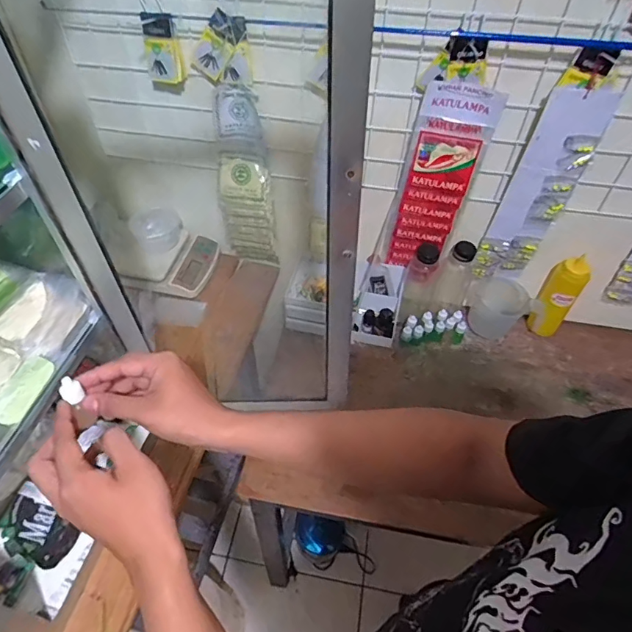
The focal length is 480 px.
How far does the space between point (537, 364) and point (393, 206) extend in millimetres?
428

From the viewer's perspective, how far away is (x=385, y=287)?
99.6 cm

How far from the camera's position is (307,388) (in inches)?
39.39

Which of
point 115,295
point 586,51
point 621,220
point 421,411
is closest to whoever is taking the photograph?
point 421,411

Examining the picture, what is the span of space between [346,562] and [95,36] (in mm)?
1385

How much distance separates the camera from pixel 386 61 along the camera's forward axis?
70.0cm

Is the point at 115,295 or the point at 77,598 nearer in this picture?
the point at 115,295

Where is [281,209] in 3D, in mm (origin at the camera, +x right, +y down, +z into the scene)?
(-67, -207, 915)

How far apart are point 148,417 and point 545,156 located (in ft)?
2.22

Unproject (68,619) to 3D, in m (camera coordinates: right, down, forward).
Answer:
(-0.311, 0.381, 0.604)

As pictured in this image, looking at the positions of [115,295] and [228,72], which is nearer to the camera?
[115,295]

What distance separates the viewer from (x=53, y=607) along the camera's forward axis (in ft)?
1.91

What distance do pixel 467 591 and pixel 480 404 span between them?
0.53 m

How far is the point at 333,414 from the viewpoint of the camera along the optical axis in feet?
1.48

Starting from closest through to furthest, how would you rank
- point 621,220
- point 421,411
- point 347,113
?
point 347,113 → point 421,411 → point 621,220

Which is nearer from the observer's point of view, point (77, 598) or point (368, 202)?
point (77, 598)

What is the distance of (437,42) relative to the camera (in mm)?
647

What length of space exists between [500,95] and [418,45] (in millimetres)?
138

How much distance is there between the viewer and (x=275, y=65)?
72.9 centimetres

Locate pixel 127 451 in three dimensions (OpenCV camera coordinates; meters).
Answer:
(-0.155, 0.111, 0.392)

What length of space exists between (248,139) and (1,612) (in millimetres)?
721

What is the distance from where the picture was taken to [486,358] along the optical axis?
0.97 meters

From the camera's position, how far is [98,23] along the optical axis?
716 millimetres
